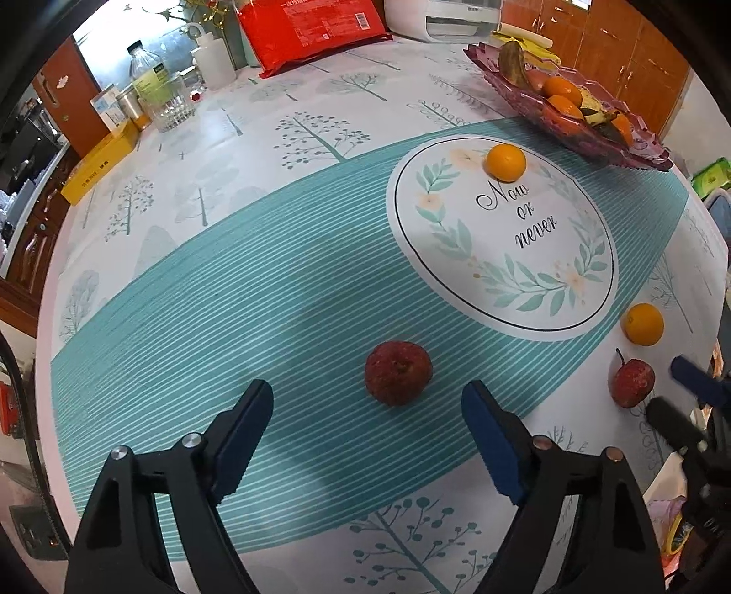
The breadth of the red fruit is about 3 centimeters.
